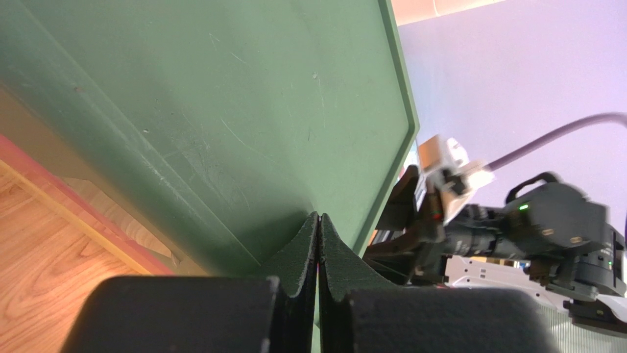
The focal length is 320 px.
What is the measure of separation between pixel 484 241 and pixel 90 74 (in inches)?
13.75

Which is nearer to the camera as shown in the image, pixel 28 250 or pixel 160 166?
pixel 160 166

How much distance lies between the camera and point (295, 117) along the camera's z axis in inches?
5.37

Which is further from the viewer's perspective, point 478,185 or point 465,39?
point 465,39

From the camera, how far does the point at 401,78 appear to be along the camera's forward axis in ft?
0.724

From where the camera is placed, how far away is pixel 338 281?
0.074 metres

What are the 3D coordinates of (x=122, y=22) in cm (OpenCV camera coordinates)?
(-4.8, -3.9, 7.7)

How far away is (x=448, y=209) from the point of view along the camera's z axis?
29.9 centimetres

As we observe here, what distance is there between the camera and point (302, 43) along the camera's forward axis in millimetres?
137

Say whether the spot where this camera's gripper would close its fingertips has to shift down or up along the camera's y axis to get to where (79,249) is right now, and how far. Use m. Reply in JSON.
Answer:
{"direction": "down", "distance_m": 0.038}

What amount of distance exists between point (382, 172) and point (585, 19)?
0.572 meters

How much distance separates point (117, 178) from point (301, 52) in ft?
0.294

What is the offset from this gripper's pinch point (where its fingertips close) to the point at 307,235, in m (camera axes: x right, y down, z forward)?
(-0.003, 0.001, -0.037)

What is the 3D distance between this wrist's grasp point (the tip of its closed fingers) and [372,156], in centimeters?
6.7

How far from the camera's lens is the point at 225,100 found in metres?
0.106

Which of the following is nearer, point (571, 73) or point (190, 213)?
point (190, 213)

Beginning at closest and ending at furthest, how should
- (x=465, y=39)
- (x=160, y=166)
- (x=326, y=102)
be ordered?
1. (x=160, y=166)
2. (x=326, y=102)
3. (x=465, y=39)

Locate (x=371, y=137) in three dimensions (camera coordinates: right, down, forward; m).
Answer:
(0.033, -0.026, 0.194)

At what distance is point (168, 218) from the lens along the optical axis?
0.091 metres

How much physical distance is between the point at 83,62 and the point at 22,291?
0.252 metres

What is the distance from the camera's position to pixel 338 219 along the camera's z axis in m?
0.166

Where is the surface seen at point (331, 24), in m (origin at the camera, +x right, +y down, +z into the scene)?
(0.007, -0.075, 0.154)

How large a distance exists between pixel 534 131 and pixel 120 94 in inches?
30.80

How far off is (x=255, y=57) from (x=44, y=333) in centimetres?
27.8

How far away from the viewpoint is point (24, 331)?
9.14 inches

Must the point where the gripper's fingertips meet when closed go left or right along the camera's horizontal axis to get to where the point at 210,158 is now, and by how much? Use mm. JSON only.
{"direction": "left", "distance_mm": 33}

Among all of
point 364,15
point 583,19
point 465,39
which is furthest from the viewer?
point 465,39
